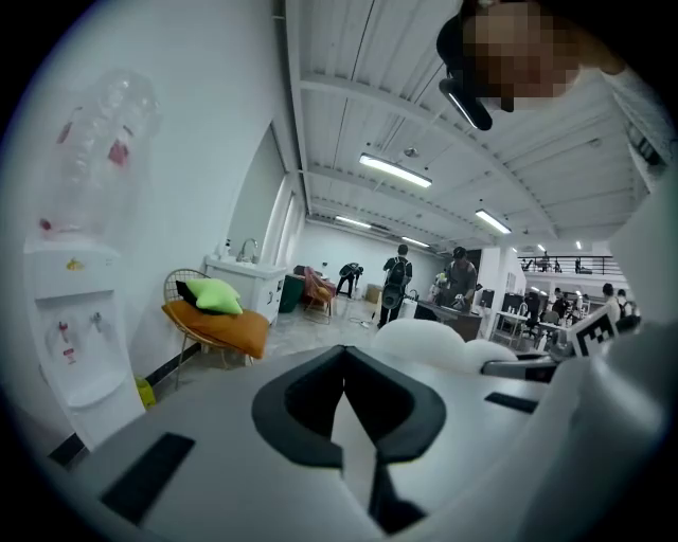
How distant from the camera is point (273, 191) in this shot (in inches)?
93.43

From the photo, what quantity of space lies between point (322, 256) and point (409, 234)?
2695mm

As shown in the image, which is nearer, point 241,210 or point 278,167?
point 241,210

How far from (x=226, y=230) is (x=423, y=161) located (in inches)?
107.92

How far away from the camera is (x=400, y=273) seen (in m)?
2.51

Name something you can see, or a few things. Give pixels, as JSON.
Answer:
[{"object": "wire chair", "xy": [182, 284]}]

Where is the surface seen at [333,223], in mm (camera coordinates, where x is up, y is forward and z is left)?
(1381, 4562, 241)

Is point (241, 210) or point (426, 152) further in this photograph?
point (426, 152)

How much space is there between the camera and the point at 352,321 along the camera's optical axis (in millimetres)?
2937

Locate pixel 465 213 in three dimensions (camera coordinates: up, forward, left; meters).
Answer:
(1.342, 3.048, -2.881)

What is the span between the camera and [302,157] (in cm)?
230.8

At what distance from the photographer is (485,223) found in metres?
3.11

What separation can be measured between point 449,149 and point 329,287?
2.90 m

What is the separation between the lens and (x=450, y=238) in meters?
4.55

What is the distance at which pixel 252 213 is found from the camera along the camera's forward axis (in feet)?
6.06

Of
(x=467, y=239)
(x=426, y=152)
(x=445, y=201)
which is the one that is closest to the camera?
(x=426, y=152)

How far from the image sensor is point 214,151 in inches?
28.54

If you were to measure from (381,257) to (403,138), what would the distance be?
3.41 metres
